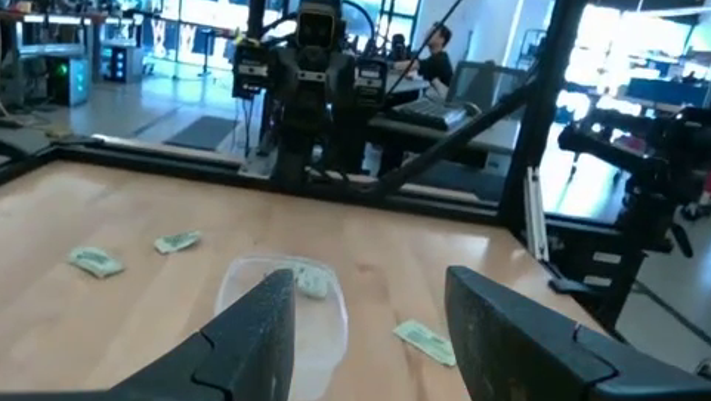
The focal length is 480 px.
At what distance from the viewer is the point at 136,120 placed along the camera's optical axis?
13.518 feet

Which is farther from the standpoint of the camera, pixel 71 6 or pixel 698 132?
pixel 71 6

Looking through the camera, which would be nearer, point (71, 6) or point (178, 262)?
point (178, 262)

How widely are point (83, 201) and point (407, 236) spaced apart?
0.430m

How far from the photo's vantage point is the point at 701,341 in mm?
2362

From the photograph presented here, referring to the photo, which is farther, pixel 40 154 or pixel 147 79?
pixel 147 79

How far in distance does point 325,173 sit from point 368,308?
362 millimetres

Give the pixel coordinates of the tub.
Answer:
(320, 327)

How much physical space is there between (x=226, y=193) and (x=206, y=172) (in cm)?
6.2

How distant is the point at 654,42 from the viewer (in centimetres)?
446.9

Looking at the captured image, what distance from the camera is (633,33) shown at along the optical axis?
447.4 centimetres

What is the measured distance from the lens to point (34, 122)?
363.5cm

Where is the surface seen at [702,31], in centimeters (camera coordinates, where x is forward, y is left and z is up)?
(431.5, -299.6, 145.9)

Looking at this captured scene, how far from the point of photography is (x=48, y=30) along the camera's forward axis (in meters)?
4.135

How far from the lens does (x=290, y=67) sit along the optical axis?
0.568 meters

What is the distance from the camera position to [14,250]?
17.53 inches

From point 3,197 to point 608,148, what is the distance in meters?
0.980

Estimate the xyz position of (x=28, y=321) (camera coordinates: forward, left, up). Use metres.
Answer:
(0.355, 0.256, -0.095)
